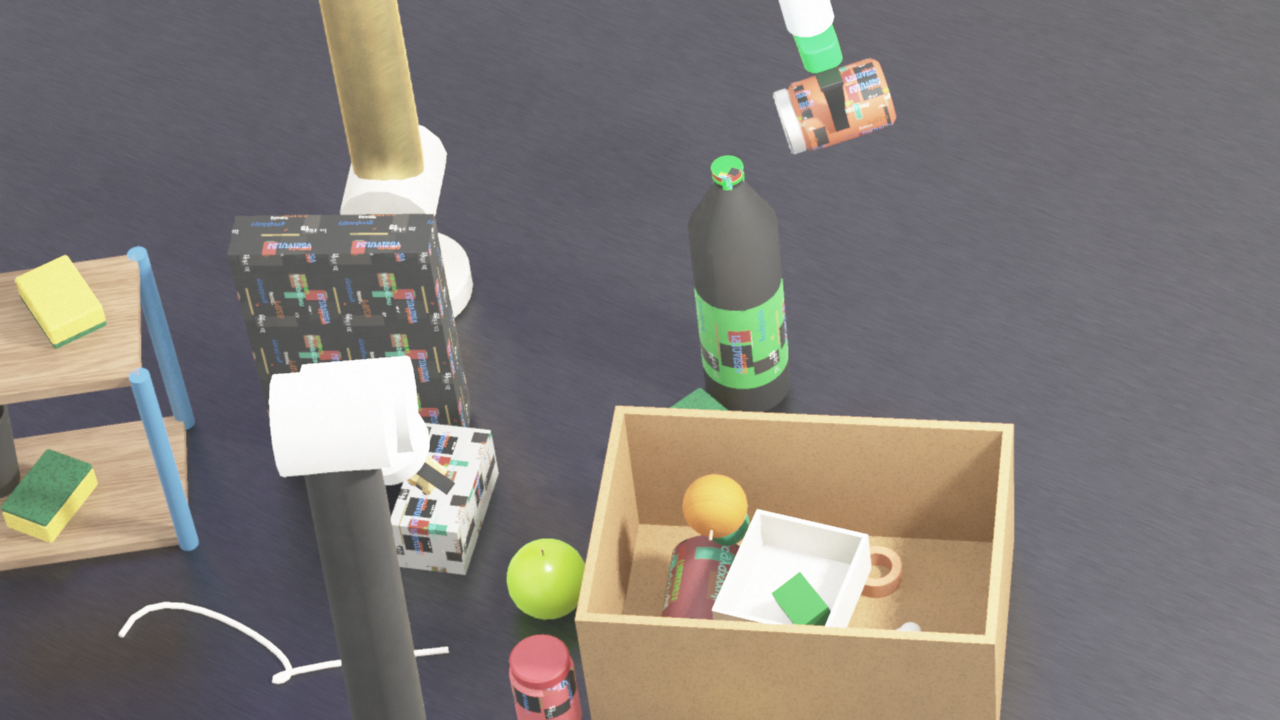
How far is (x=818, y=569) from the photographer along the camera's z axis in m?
3.123

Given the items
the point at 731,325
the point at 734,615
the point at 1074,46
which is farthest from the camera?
the point at 1074,46

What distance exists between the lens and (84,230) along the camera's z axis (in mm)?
3637

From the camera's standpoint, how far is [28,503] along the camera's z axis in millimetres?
3314

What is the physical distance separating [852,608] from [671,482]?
0.246 metres

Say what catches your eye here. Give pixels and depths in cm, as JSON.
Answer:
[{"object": "sponge", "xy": [49, 495], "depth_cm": 331.9}, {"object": "jar", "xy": [815, 113], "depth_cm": 322.6}]

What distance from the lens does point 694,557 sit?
3.147 meters

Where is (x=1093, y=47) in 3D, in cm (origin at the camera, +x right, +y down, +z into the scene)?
(50.8, -35.0, 369.2)

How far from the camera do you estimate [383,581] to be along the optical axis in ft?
8.412

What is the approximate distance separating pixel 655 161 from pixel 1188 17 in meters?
0.629

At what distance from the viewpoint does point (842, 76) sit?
3234mm

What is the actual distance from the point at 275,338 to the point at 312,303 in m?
0.068

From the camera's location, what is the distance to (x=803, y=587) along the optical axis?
9.989 feet

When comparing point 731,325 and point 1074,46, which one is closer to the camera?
point 731,325

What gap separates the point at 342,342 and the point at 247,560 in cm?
24.1

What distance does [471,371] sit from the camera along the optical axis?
135.56 inches

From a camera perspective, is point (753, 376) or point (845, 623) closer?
point (845, 623)

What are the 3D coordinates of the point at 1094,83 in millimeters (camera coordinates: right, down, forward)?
(504, -306, 3653)
